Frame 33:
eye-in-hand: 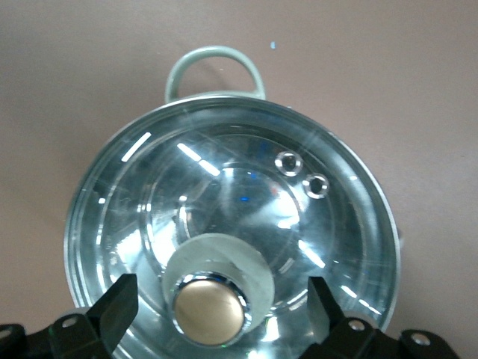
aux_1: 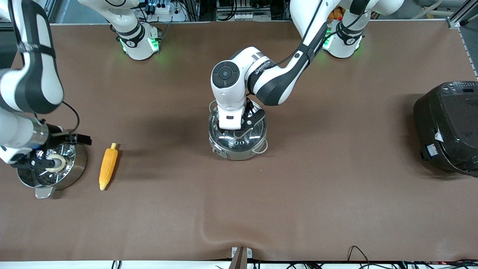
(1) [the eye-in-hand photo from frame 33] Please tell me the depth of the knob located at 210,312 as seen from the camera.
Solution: 144 millimetres
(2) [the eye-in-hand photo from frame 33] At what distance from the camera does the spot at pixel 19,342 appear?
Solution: 97 millimetres
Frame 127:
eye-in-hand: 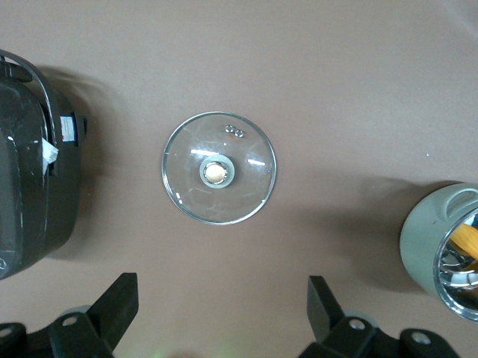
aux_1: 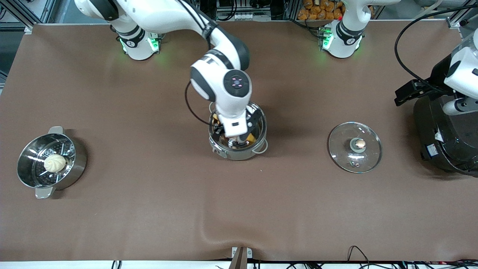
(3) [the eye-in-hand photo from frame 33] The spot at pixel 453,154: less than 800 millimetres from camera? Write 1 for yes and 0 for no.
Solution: 1
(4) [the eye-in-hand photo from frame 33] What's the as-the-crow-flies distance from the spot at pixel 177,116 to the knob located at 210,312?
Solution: 124 millimetres
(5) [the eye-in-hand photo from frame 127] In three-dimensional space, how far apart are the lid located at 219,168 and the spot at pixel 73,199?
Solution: 294 millimetres
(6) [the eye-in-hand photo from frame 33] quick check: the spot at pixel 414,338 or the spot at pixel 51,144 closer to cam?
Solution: the spot at pixel 414,338
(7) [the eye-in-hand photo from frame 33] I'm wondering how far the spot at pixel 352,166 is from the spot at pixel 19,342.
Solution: 186 millimetres
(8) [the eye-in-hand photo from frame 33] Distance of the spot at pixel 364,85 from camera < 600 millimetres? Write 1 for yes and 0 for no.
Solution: 1
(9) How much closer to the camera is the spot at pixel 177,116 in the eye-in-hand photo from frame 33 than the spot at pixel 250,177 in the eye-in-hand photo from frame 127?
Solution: 423 millimetres
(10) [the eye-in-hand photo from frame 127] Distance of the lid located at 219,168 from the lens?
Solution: 563 millimetres
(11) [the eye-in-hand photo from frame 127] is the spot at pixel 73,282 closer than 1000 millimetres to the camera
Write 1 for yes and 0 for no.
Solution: 1
